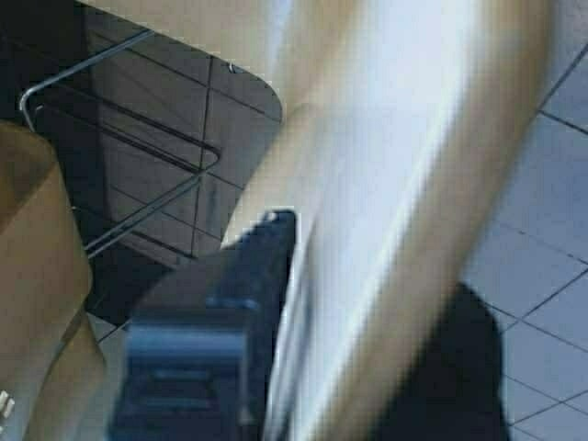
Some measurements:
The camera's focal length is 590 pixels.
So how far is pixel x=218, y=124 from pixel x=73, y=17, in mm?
334 millimetres
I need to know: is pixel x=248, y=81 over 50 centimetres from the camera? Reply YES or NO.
YES
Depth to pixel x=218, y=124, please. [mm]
1218 millimetres
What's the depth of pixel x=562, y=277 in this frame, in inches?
48.5 inches
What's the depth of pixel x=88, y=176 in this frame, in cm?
152.5 centimetres
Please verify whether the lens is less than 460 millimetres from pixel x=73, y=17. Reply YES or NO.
NO
